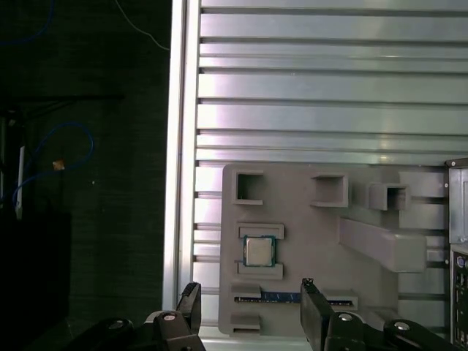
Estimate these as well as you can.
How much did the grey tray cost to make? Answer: I can't tell from the photo what the grey tray cost to make.
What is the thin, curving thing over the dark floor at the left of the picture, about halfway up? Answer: It looks like a blue cable.
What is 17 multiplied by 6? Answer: 17 multiplied by 6 is 102.
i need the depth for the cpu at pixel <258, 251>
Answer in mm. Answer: Close to 341 mm.
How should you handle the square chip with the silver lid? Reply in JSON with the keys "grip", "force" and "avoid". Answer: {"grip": "hold it by opposite edges", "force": "gentle", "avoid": "touching the contacts on the underside"}
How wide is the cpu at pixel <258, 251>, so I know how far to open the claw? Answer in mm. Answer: My estimate is 37 mm.
